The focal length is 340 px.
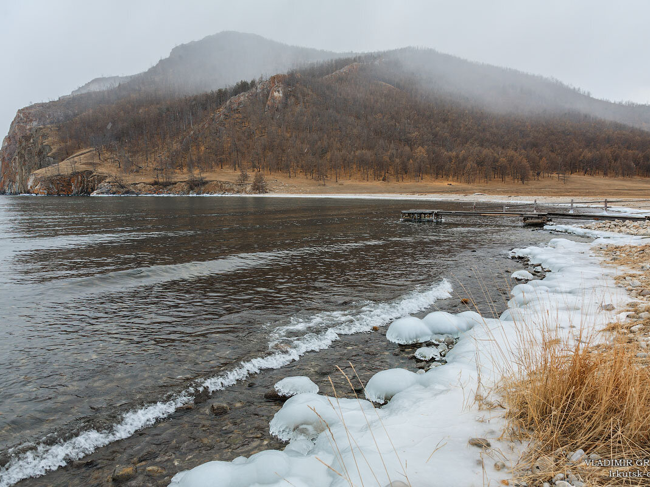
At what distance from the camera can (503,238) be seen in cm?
2191

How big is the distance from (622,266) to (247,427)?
39.9 feet

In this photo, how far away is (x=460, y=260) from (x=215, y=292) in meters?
10.7

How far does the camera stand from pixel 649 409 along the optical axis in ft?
9.30

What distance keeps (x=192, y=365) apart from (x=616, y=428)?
6144mm

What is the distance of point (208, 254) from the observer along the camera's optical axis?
17449 mm

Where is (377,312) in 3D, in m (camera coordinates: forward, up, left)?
(9.02, -1.83, -1.39)

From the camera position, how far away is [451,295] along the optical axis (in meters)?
10.3

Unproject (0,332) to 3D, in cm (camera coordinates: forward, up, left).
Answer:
(817, -209, 763)

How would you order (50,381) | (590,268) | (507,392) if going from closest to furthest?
(507,392) < (50,381) < (590,268)

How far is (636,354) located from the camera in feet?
14.2

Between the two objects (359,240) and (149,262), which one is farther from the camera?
(359,240)

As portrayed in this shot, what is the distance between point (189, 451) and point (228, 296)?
661 centimetres

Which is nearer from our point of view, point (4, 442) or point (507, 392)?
point (507, 392)

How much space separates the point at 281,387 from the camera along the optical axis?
17.9 ft

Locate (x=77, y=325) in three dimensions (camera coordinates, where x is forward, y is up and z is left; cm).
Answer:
(847, -203, 608)

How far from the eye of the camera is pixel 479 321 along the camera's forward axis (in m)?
7.36

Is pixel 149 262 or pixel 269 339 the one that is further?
pixel 149 262

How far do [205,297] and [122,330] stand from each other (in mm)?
2763

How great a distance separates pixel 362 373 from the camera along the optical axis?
6.05 meters

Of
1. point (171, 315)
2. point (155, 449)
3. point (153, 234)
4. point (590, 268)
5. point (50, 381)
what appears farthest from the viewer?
point (153, 234)

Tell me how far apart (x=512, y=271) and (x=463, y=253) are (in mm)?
4128

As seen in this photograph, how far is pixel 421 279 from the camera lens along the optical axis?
1226 cm
